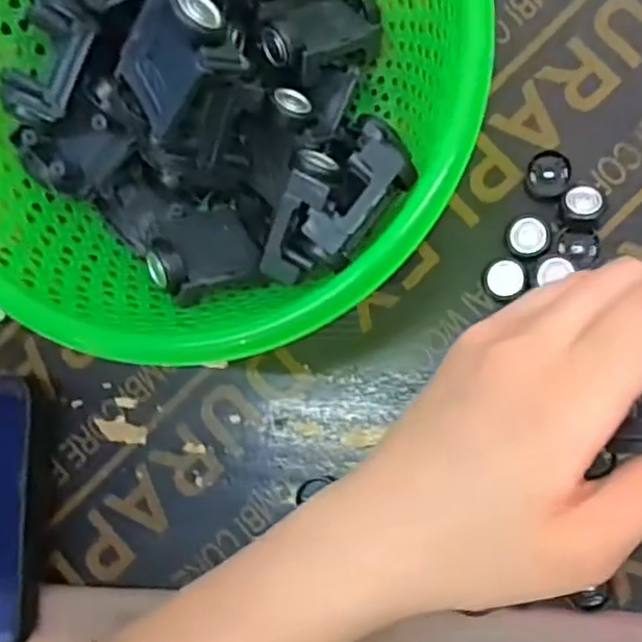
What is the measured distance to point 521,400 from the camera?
6.47 inches

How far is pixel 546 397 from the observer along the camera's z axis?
0.16m

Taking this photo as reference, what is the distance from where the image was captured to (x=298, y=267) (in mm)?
328

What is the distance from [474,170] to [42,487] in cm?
29.5

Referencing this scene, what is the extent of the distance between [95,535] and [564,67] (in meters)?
0.36

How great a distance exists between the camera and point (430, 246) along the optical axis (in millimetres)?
363

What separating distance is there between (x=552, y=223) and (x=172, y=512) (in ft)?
0.85

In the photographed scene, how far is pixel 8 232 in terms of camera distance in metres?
0.35

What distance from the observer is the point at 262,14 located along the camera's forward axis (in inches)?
13.92

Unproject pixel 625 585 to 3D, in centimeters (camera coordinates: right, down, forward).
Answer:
(15.8, 13.7, 30.7)

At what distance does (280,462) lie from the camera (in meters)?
0.36

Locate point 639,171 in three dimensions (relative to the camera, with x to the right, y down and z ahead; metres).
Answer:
(0.169, -0.077, 0.336)

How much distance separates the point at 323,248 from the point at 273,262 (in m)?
0.03

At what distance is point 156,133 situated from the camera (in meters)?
0.31

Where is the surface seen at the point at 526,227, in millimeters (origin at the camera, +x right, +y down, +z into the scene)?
(109, -46, 338)

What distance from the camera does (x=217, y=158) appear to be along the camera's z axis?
33.6 centimetres
